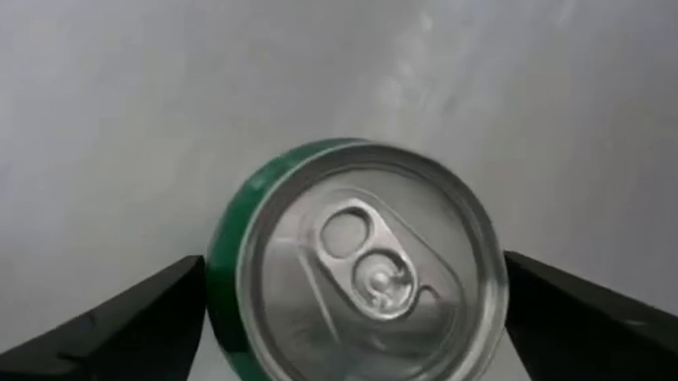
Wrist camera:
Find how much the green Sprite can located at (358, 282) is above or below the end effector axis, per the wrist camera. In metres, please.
0.011 meters up
